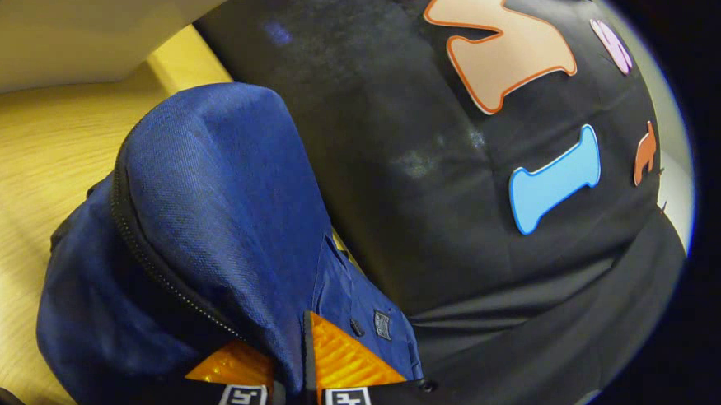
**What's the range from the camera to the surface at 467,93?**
37.5 cm

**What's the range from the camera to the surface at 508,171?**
43.2 cm

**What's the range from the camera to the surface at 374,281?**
54.6 cm

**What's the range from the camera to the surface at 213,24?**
31.6 cm

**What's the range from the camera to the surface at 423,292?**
55.2 cm

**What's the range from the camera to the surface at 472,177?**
43.9 cm

